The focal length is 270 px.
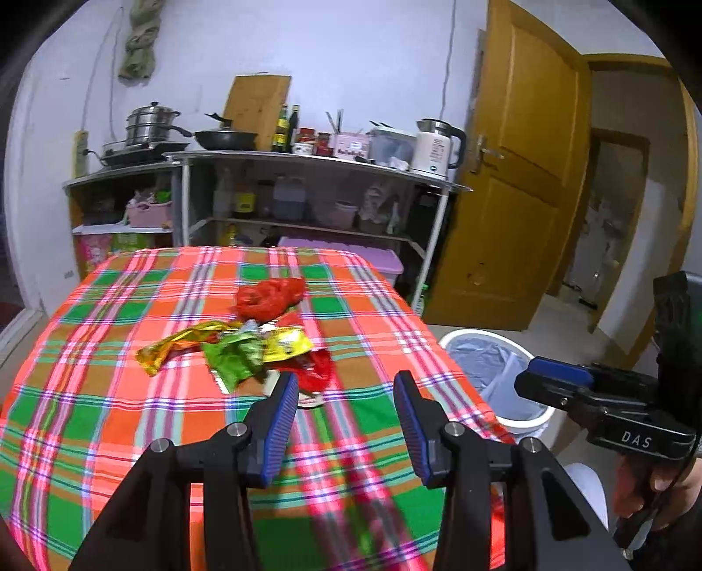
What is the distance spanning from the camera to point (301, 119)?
1.083 metres

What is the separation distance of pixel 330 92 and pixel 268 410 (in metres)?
1.451

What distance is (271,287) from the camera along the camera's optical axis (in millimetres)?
327

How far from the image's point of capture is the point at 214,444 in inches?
2.53

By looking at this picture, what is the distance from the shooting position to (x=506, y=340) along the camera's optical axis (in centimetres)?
48.4

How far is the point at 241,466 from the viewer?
6.0cm

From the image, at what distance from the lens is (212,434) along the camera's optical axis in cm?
18.9

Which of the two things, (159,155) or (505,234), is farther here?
(505,234)

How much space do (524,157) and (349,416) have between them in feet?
4.474

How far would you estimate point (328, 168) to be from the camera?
3.995 feet

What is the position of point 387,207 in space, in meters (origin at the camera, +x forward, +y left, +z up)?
(1.209, -0.185, 0.472)

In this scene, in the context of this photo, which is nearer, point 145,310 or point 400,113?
point 145,310

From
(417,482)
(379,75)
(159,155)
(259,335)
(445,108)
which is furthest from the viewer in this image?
(445,108)

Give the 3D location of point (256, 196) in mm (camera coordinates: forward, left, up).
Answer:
(1154, 439, 526)

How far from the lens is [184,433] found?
180 mm

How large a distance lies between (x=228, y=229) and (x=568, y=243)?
3061 millimetres

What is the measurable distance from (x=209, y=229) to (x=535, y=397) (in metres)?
1.384

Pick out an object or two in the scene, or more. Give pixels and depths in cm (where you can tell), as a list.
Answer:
- table stand metal shelves (307, 158): 81.0 cm
- red wrapper (316, 371): 27.4 cm
- bin (474, 336): 49.6 cm
- wooden door (522, 176): 98.9 cm
- plaid cloth (110, 409)
- yellow wrapper (288, 345): 25.4 cm
